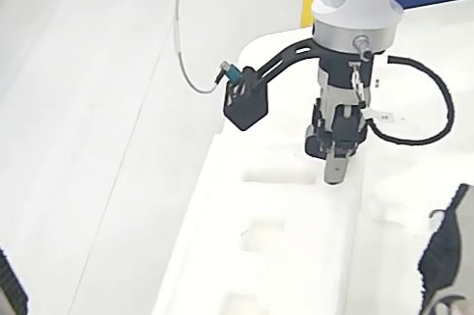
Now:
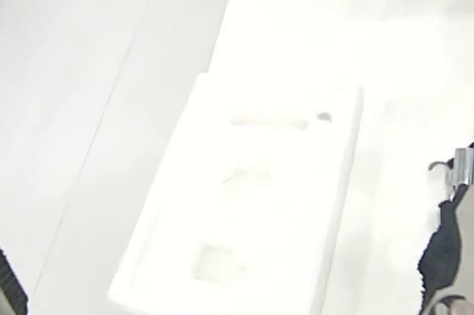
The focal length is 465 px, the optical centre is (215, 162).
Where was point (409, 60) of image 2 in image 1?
[405, 116]
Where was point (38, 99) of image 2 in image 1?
[54, 161]
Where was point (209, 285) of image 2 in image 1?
out of view
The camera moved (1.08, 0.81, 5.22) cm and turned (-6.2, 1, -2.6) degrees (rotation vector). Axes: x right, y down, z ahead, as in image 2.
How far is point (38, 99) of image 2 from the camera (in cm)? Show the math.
Match in image 1: (54, 161)
Lens distortion: small
With the camera's turn undone = (54, 161) rotated by (6.2, -1, 2.6) degrees = (45, 103)
Shift in x = 45 - 38 = 7 px, too small to triangulate
Depth by eye ≈ 177.3 cm
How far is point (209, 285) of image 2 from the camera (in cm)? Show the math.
Match in image 1: out of view, so can't triangulate
Depth by eye ≈ 43.7 cm
